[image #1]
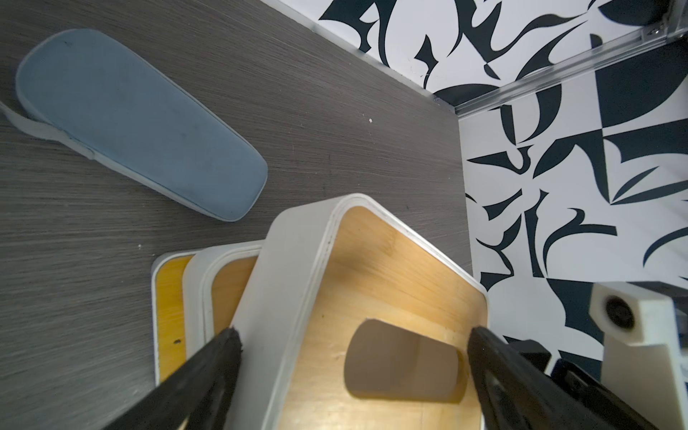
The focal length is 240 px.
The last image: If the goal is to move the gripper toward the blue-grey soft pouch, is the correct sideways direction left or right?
left
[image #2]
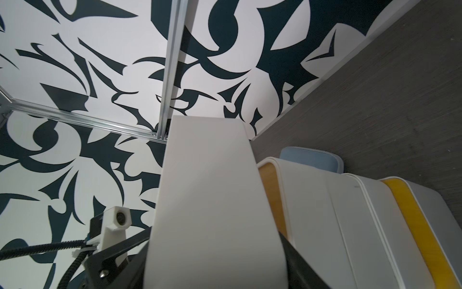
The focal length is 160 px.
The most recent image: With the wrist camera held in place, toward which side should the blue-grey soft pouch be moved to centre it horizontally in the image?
left
